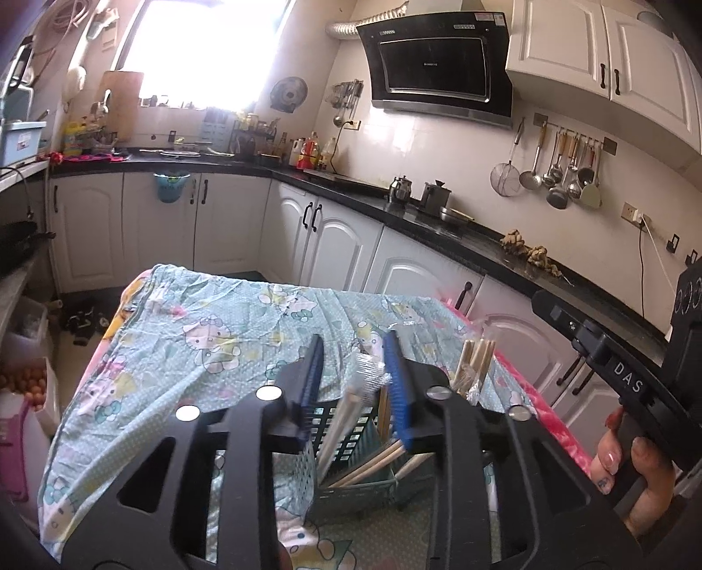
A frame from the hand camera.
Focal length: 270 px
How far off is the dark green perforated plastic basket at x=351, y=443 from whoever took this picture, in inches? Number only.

9.1

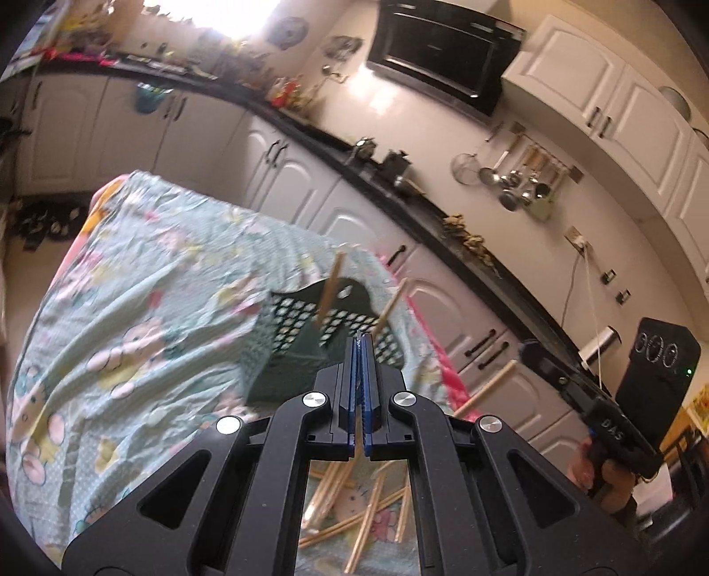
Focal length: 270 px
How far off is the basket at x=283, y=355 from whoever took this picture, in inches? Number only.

9.5

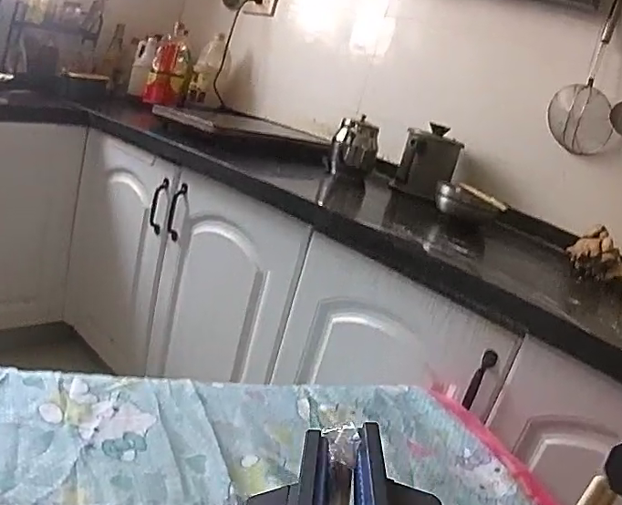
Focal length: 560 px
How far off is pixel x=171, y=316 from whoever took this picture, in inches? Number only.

48.0

